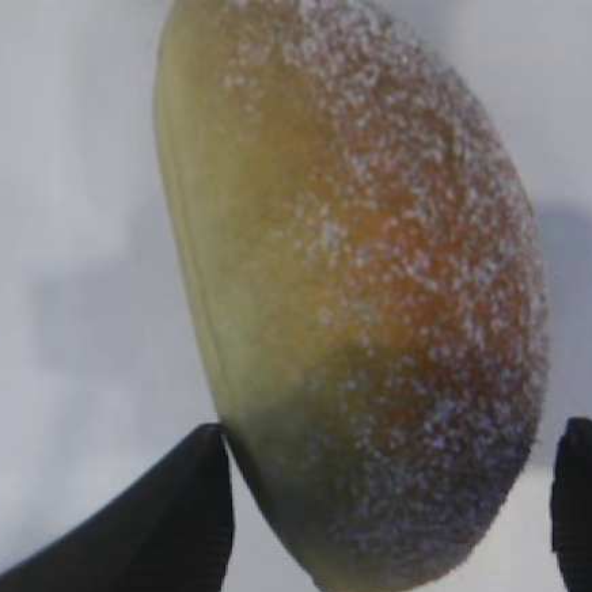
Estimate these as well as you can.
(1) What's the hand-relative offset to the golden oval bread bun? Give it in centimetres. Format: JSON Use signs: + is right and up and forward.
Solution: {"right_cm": -0.4, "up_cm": 4.5, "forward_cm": -1.4}
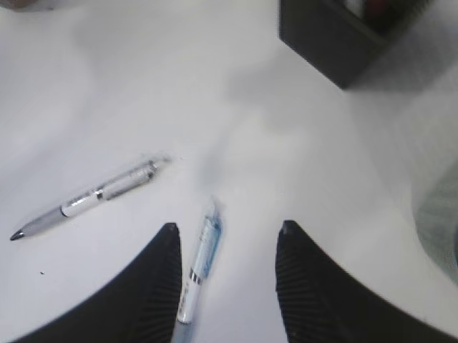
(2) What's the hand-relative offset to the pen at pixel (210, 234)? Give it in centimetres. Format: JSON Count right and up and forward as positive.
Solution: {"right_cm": -1.0, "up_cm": -9.4, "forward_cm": 12.5}
